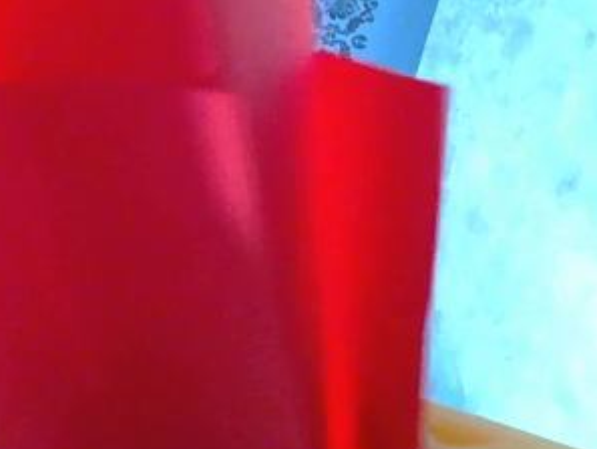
Q1. am i right that the surface at (491, 347) is further from camera than the surface at (487, 425)
Answer yes or no.
A1. Yes

Q2. The surface at (443, 435) — depth?
A2. About 84 mm

Q3. What distance separates the surface at (443, 71) from the camera?
A3. About 635 mm

Q4. Please tell me the depth of the surface at (585, 391) as seen from the camera.
A4. About 406 mm

Q5. Which is the more distant of the surface at (197, 403) and the surface at (499, 99)?
A5. The surface at (499, 99)

